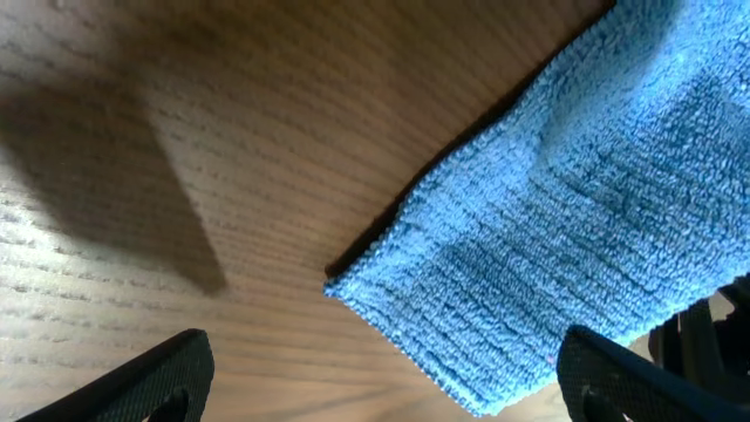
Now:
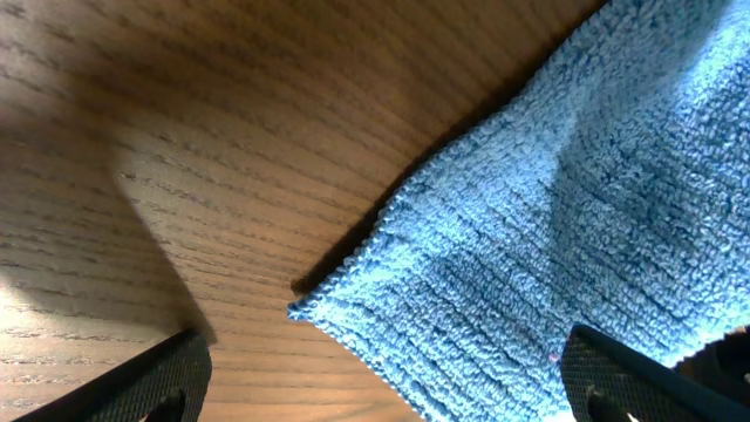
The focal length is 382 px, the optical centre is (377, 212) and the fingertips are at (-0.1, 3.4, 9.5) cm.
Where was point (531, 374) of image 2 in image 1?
[527, 341]
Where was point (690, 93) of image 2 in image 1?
[655, 104]
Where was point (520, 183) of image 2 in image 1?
[514, 181]
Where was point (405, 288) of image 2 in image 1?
[419, 271]
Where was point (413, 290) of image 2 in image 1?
[425, 273]
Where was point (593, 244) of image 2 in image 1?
[577, 232]
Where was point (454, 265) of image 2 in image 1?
[460, 251]
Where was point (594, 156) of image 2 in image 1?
[576, 158]
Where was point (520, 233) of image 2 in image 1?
[515, 224]
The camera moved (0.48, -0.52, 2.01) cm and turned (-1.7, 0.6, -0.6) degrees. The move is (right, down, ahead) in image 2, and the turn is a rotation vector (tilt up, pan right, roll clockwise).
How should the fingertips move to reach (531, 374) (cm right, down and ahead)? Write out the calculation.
In image 1: (527, 341)
Lens distortion: small
Corrected for the turn = (527, 341) rotated by (1.7, -0.6, 0.6) degrees = (520, 330)
Parallax in y = 330 - 374 = -44 px
Pixels from centre = 330 - 212 = 118 px
Depth = (focal length · move down - pixels from centre · move ahead) / parallax = (382 · (-0.52) - 118 · 2.01) / (-44) = (-198.64 - 237.18) / (-44) = -435.82 / (-44) = 9.9 cm
Right of the camera = (x - centre x) · depth / focal length = (531 - 377) · 9.9 / 382 = 4.0 cm
Down from the camera = (y - centre y) · depth / focal length = (374 - 212) · 9.9 / 382 = 4.2 cm
From the fingertips = (right, down, depth) - fingertips = (4.0, 4.2, 9.9) - (-0.1, 3.4, 9.5) = (4.1, 0.8, 0.4) cm
Is that point where the fingertips would close? maybe
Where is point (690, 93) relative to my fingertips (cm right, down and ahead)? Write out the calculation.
In image 1: (655, 104)
Lens distortion: small
Corrected for the turn = (655, 104) rotated by (1.7, -0.6, 0.6) degrees = (652, 95)
Parallax in x = 652 - 690 = -38 px
Pixels from centre = 652 - 377 = 275 px
Depth = (focal length · move right - pixels from centre · move ahead) / parallax = (382 · 0.48 - 275 · 2.01) / (-38) = (183.36 - 552.75) / (-38) = -369.39 / (-38) = 9.7 cm
Right of the camera = (x - centre x) · depth / focal length = (690 - 377) · 9.7 / 382 = 7.9 cm
Down from the camera = (y - centre y) · depth / focal length = (93 - 212) · 9.7 / 382 = -3.0 cm
From the fingertips = (right, down, depth) - fingertips = (7.9, -3.0, 9.7) - (-0.1, 3.4, 9.5) = (8.0, -6.4, 0.2) cm
Is that point where the fingertips would close? no
